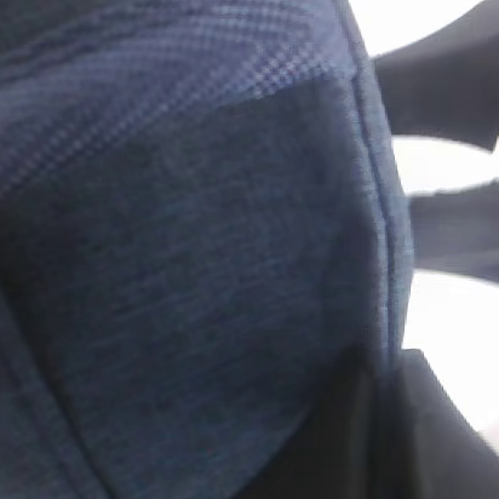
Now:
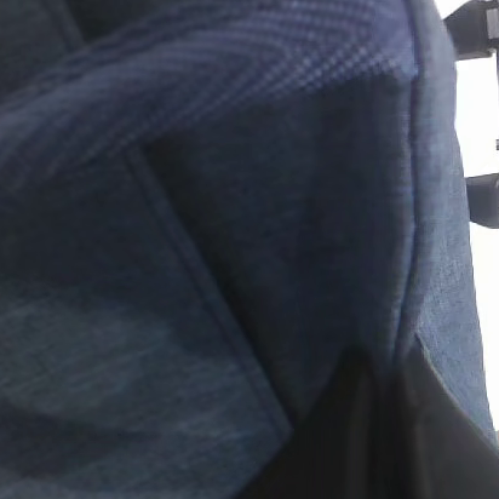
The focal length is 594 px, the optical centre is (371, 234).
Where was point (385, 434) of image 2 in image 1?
on the gripper
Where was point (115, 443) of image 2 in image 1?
out of view
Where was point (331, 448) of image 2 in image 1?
on the gripper
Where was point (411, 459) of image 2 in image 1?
on the gripper
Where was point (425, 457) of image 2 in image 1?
on the gripper
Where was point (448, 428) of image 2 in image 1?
on the gripper
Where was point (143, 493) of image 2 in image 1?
out of view
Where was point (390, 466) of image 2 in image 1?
on the gripper
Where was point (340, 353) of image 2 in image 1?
on the gripper
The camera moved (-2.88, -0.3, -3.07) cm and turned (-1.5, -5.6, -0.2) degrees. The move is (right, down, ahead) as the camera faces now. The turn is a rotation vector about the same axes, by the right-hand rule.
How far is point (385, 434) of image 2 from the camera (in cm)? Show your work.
Same point in image 1: it moves with the camera, so can't triangulate
Estimated depth ≈ 10.7 cm
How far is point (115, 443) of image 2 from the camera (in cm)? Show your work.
Same point in image 1: out of view, so can't triangulate
Estimated depth ≈ 11.3 cm
